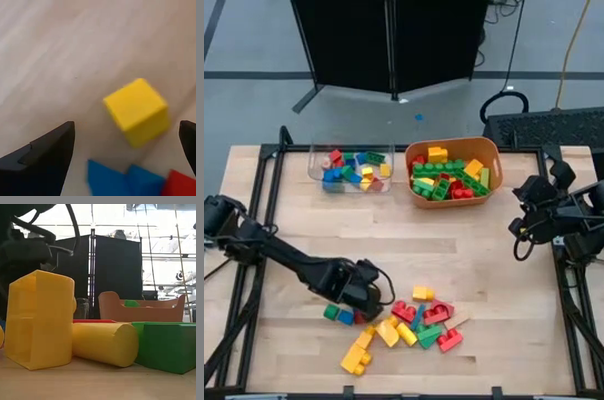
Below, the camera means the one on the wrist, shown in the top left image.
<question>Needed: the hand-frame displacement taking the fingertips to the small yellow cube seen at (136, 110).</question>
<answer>right: 0.6 centimetres; up: 1.5 centimetres; back: 0.3 centimetres</answer>
